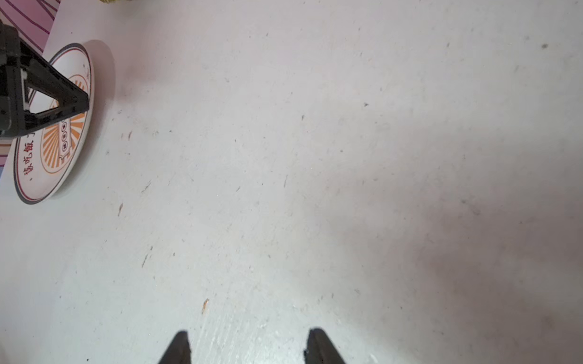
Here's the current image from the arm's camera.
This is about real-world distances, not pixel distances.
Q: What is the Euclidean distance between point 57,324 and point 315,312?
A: Approximately 261 mm
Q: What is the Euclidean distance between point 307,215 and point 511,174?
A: Approximately 90 mm
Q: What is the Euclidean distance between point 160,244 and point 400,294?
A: Approximately 165 mm
